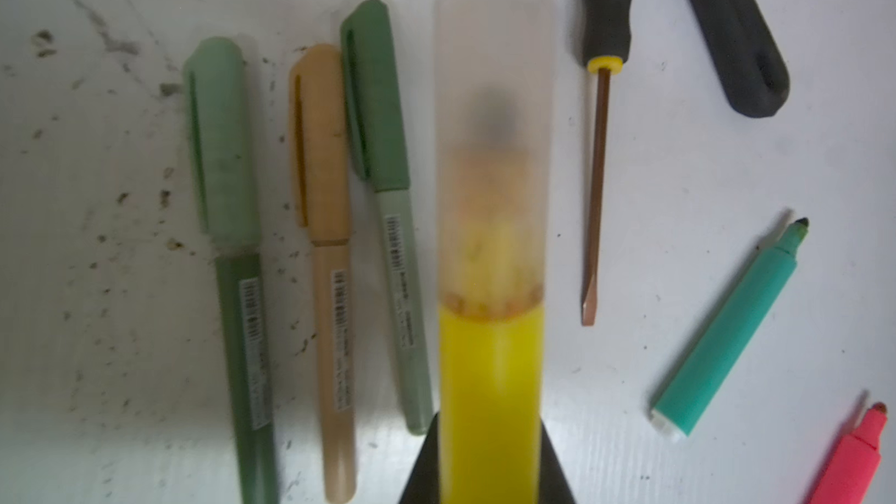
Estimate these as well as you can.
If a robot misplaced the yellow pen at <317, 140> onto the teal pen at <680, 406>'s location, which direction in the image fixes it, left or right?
left
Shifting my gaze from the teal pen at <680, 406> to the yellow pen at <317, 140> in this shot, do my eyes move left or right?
left
